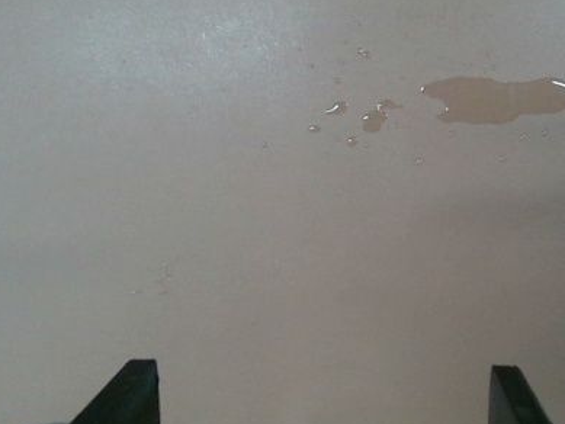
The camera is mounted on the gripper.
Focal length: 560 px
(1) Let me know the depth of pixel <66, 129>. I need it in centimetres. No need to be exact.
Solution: The camera is 65 cm from pixel <66, 129>.
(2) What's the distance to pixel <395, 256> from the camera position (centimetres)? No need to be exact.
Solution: 63 cm.
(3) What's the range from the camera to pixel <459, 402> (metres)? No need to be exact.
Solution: Somewhere near 0.66 m.
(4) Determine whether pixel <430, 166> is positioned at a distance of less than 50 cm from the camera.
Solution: No
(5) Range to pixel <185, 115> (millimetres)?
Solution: The camera is 627 mm from pixel <185, 115>.
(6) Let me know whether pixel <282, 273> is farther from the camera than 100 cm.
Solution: No
